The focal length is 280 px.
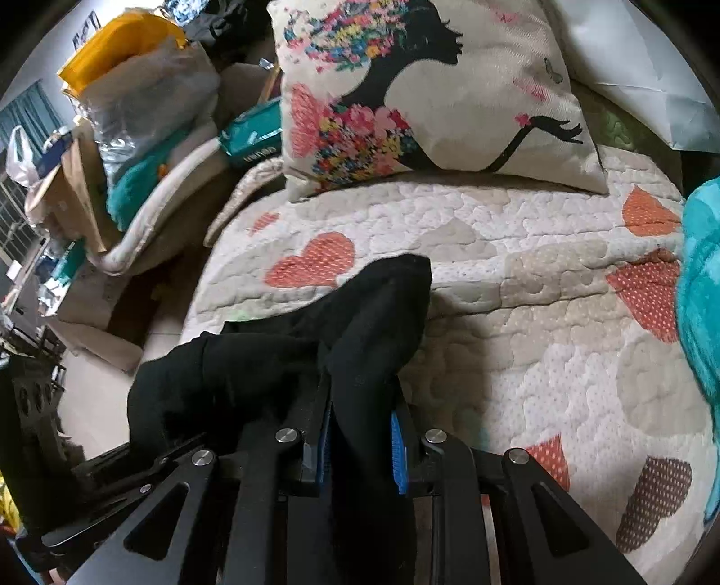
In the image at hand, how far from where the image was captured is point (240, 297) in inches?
10.46

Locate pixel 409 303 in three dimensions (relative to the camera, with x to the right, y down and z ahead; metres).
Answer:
(0.024, -0.003, 0.122)

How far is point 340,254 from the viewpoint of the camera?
25.1cm

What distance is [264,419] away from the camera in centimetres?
14.4

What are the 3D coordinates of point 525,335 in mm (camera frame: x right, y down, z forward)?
(114, 17, 162)

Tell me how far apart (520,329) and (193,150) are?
0.662 meters

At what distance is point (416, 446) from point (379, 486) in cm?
2.6

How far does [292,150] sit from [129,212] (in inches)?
16.58

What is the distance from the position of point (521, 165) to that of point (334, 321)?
219mm

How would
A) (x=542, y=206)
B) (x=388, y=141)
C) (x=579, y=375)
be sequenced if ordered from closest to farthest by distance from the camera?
(x=579, y=375)
(x=542, y=206)
(x=388, y=141)

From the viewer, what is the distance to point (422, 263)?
0.445ft

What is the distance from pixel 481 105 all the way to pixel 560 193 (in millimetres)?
111

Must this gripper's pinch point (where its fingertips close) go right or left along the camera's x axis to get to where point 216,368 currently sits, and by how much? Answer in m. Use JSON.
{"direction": "left", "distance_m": 0.083}

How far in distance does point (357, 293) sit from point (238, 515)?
0.372 ft

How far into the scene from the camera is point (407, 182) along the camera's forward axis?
26.4cm

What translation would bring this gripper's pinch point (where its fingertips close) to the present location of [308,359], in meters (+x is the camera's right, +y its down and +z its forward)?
(-0.026, -0.011, 0.014)

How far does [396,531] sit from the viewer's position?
0.244 ft

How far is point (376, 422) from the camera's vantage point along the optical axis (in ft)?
0.304

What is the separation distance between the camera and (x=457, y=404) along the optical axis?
15.9 centimetres

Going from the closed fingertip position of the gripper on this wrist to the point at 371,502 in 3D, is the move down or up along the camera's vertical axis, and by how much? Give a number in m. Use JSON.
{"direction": "down", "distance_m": 0.031}

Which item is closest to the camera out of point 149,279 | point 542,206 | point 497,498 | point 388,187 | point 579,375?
point 497,498

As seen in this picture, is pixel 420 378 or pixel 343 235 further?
pixel 343 235

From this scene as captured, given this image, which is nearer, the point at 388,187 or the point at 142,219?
the point at 388,187

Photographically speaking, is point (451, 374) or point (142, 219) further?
point (142, 219)

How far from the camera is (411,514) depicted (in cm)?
7.8

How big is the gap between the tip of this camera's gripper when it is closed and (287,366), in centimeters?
4.0

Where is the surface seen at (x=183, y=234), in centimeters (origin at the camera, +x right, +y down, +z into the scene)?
(-31.0, -13.7, 41.5)
